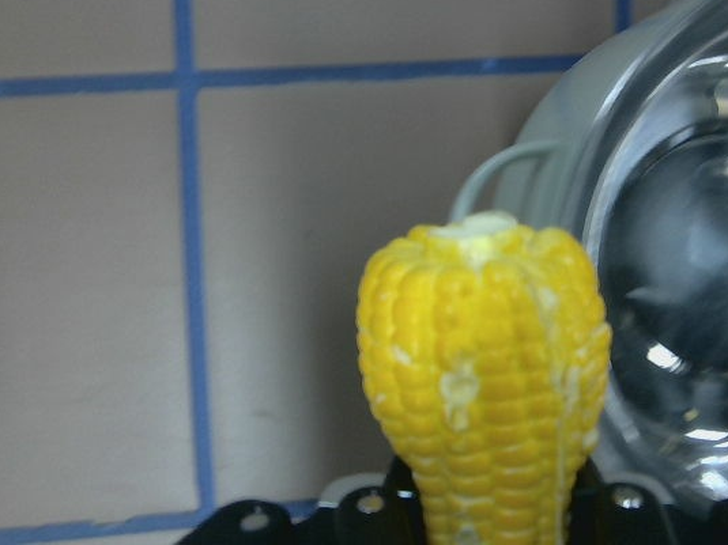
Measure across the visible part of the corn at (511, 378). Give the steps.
True span ≈ 4.8 cm
Opposite edges: (364, 378), (606, 378)
Apparent span = 606 − 364 = 242 px
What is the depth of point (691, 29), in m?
0.247
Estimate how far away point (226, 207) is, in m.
0.338
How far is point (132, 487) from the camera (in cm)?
34.3
